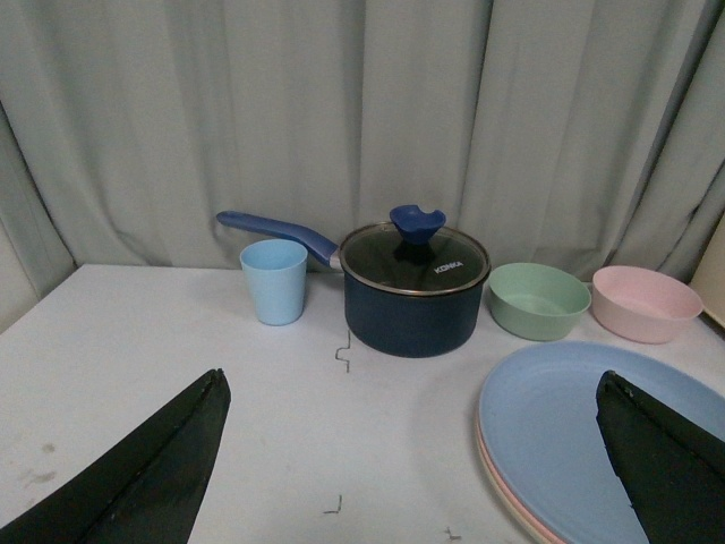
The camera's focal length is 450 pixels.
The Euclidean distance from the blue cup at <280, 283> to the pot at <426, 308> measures 0.16 metres.
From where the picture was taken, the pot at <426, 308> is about 0.46 metres away.
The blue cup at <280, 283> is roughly 0.07 metres across.
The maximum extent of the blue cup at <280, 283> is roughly 0.10 metres.
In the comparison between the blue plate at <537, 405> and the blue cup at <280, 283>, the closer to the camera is the blue plate.
